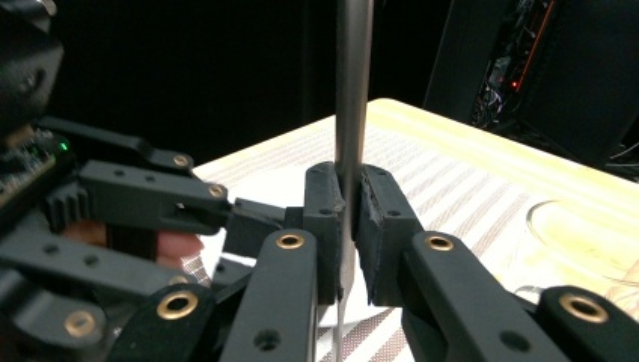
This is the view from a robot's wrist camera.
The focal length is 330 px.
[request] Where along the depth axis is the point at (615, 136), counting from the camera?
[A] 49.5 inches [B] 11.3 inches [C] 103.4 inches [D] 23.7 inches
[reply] [A]
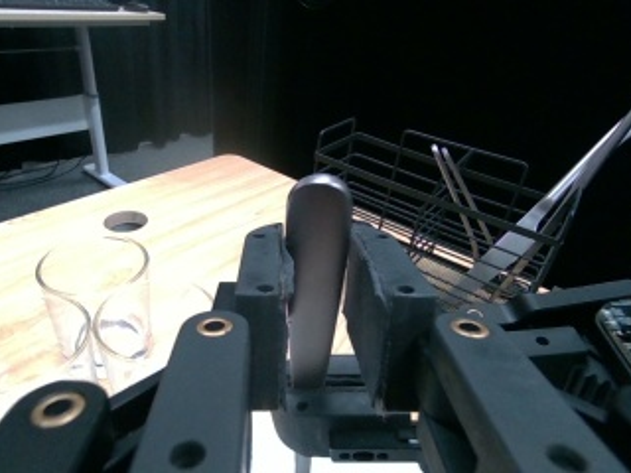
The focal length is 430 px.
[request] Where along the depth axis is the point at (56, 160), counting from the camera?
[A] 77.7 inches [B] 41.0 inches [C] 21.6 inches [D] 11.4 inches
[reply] [A]
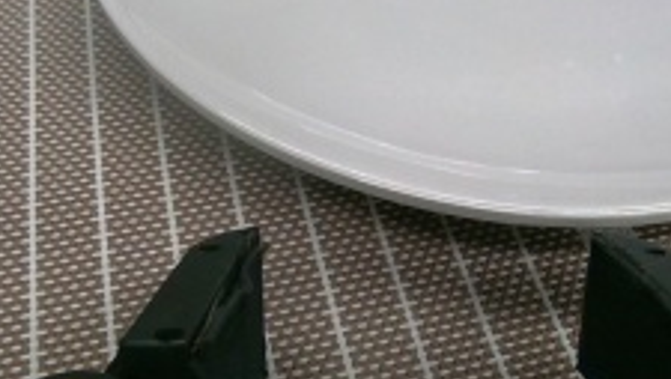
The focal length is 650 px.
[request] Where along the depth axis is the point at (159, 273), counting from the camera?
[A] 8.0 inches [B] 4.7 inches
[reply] [B]
